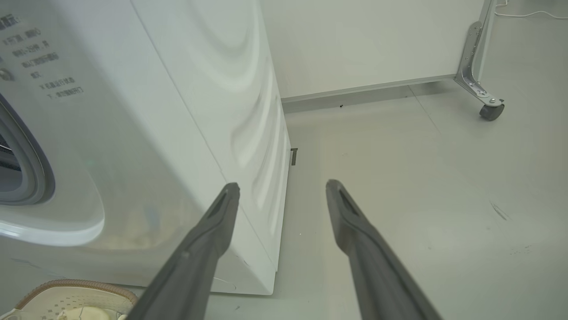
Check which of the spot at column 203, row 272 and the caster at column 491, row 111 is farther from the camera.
The caster at column 491, row 111

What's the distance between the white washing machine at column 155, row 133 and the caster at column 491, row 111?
83.0 cm

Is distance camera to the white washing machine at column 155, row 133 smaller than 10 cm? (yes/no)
No

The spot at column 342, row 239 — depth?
9.2 cm

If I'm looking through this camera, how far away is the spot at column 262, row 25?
45.5 cm

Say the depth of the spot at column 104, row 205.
21.5 cm

